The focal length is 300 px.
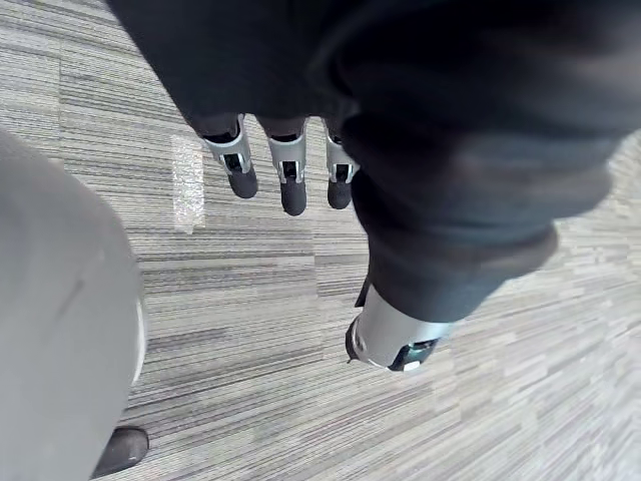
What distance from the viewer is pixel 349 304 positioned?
30.44 inches

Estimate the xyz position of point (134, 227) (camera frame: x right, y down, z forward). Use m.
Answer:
(-0.341, -0.047, 0.541)

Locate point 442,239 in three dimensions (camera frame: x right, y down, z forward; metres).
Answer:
(0.024, -0.003, 0.064)

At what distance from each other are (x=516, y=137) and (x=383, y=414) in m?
0.880

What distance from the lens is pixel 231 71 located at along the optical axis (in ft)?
0.240

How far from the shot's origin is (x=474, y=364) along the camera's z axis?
102.8 cm

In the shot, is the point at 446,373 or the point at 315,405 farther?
the point at 446,373

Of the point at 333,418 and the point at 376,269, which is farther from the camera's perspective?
the point at 333,418

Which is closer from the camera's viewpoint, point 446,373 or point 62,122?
point 62,122

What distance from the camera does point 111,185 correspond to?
529 mm

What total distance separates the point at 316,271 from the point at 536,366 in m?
1.088

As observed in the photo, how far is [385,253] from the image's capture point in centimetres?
7.4

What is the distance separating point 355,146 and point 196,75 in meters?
0.043

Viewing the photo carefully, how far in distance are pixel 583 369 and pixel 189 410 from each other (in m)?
1.764

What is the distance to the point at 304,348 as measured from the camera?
0.698m

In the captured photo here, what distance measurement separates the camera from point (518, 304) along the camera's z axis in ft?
3.965

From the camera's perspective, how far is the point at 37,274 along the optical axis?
100 mm

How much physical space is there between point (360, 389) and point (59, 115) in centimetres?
81.6

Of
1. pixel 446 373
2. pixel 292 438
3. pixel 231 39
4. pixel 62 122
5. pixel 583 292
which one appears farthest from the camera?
pixel 583 292

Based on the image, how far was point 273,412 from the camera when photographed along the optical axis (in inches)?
25.55

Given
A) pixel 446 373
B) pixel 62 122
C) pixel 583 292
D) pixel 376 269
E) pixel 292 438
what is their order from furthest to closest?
pixel 583 292, pixel 446 373, pixel 292 438, pixel 62 122, pixel 376 269

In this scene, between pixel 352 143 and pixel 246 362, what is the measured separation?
63.4 centimetres

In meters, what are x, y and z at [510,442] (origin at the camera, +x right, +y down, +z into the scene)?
(0.648, 0.668, 1.100)
